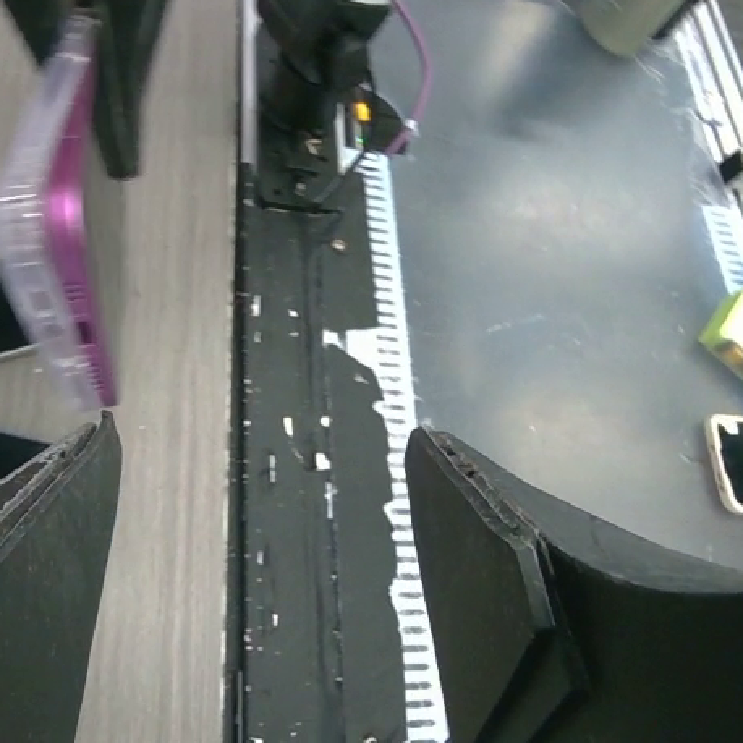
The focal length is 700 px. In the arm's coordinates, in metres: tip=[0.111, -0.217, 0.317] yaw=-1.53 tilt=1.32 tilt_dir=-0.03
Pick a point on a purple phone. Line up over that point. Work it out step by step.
Purple phone: pixel (55, 201)
Where the gripper would land: (150, 597)
Offset right in the image ≈ -0.050 m
Offset up in the image ≈ 0.050 m
Image right, in the arm's axes = (cos(yaw), sin(yaw)) = (cos(-1.53), sin(-1.53)) = (0.041, -0.999)
Image up, in the arm's axes = (-sin(yaw), cos(yaw)) = (0.999, 0.041)
Move = offset right × image right + offset up × image up = -0.050 × (0.041, -0.999) + 0.050 × (0.999, 0.041) = (0.048, 0.052) m
Goal = tip + move = (0.111, -0.217) + (0.048, 0.052) = (0.159, -0.165) m
Length of the move = √(0.048² + 0.052²) = 0.071 m
Lined up to begin with (within 0.02 m)? 0.071 ≥ 0.02, so no
